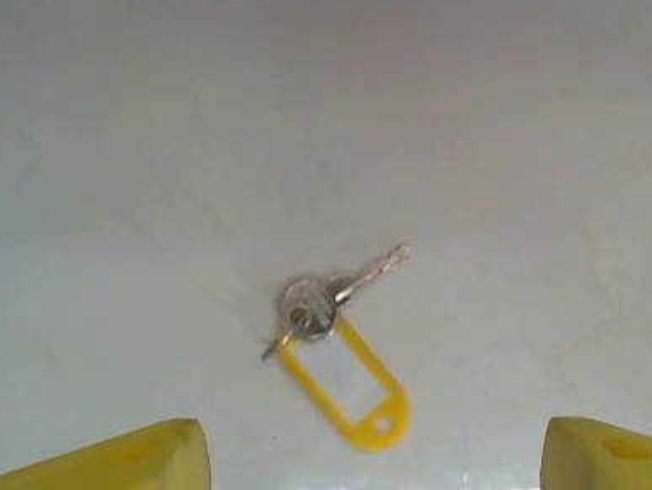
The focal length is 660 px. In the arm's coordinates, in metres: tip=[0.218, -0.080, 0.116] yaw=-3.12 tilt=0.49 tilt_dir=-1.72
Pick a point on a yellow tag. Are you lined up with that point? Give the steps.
Yellow tag: at (384, 425)
Spot straight below the gripper: (345, 338)
Offset right in the image ~ 0.011 m
Offset up in the image ~ -0.026 m
Image right, in the arm's axes = (cos(yaw), sin(yaw)) = (cos(-3.12), sin(-3.12)) = (-1.000, -0.022)
Image up, in the arm's axes = (-sin(yaw), cos(yaw)) = (0.022, -1.000)
Move = offset right * image right + offset up * image up = 0.011 * (-1.000, -0.022) + (-0.026) * (0.022, -1.000) = (-0.012, 0.026) m
Goal = tip + move = (0.218, -0.080) + (-0.012, 0.026) = (0.206, -0.054) m
Length of the move = sqrt((-0.012)**2 + 0.026**2) = 0.029 m
Lined up (within 0.02 m)? 0.029 >= 0.02, so no
